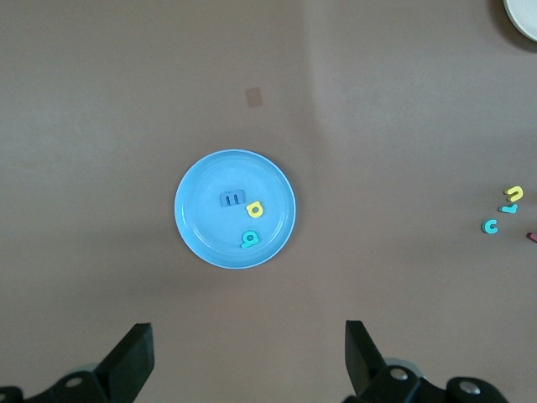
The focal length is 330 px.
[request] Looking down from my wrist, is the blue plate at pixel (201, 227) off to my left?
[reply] yes
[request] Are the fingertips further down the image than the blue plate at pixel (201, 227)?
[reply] Yes.
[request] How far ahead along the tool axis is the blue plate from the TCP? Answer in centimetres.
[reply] Estimated 38.8 cm.
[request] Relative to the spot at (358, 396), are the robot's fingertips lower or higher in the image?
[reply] The robot's fingertips are higher in the image.
